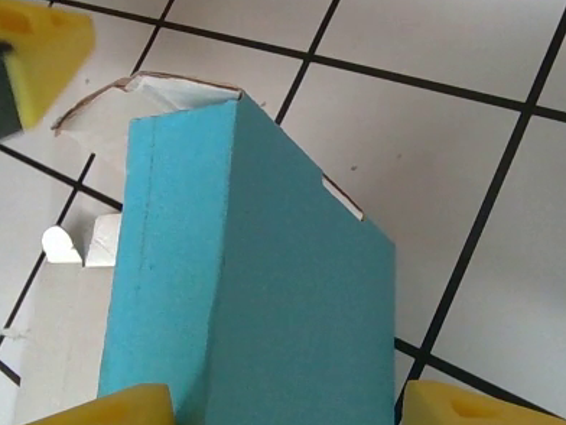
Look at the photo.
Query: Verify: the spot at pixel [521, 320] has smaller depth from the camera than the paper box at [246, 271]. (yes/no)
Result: No
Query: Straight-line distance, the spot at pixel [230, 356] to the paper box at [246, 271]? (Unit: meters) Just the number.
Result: 0.017
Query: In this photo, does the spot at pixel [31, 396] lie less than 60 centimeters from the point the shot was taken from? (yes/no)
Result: Yes
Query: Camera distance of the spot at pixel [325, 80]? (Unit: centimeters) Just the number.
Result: 25.6
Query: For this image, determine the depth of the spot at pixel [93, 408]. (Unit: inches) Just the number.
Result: 3.2
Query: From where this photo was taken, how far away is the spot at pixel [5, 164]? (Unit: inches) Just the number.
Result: 13.2
